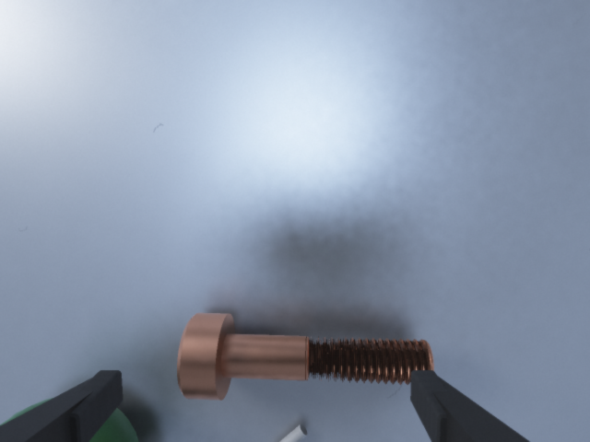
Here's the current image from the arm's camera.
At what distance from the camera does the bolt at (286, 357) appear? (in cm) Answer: 12.6
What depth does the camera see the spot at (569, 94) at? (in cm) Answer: 13.4
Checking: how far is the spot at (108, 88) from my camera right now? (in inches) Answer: 5.7
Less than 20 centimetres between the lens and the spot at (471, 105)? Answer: Yes
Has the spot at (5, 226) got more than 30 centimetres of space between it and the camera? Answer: No
